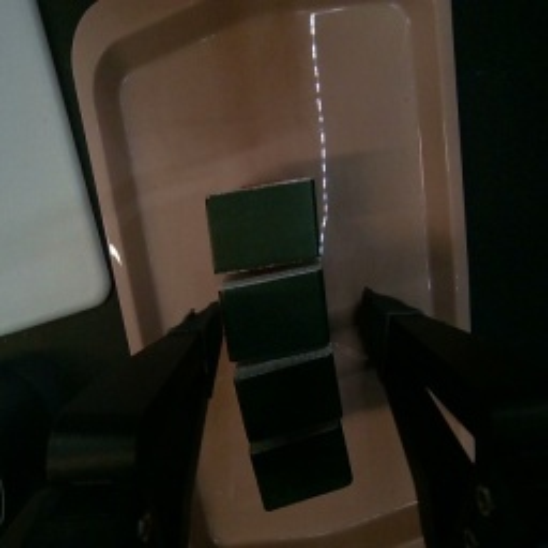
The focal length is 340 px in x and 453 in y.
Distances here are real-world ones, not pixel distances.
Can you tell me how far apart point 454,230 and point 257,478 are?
0.117m

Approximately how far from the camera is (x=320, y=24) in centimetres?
14.4

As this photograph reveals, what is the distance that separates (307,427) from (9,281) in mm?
144

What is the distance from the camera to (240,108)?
0.486ft

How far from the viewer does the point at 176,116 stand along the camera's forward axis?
0.485 ft

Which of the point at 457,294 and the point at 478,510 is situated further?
the point at 457,294

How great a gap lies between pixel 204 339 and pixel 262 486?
0.052m

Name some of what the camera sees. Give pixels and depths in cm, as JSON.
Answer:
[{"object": "dark sushi roll", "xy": [275, 322], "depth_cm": 12.4}]

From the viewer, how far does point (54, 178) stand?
5.84 inches

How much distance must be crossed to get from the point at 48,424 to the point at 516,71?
25.6cm

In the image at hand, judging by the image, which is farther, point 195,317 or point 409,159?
point 409,159

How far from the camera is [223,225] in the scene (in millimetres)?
120

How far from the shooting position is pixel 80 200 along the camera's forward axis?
0.493 ft

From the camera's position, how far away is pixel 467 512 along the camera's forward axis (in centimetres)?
8.2

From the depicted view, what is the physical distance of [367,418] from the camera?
0.172 m

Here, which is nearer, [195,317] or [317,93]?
[195,317]

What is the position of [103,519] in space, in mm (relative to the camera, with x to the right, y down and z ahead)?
(-34, 36, 66)

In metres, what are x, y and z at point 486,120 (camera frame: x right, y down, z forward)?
(0.097, -0.053, 0.152)
